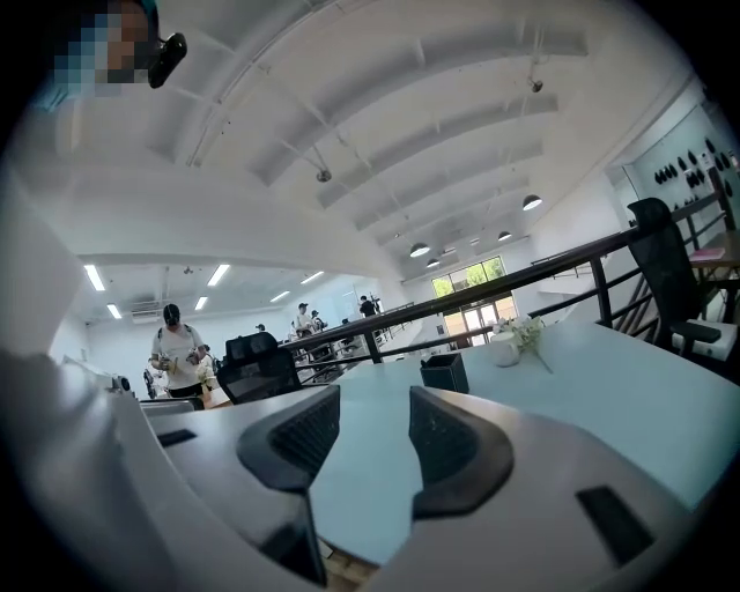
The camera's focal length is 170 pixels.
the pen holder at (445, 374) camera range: 38 centimeters.
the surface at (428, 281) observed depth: 704 centimeters.
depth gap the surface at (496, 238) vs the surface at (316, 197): 223 centimeters.
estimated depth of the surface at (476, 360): 63 centimeters.
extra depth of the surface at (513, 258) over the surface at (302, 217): 232 centimeters.
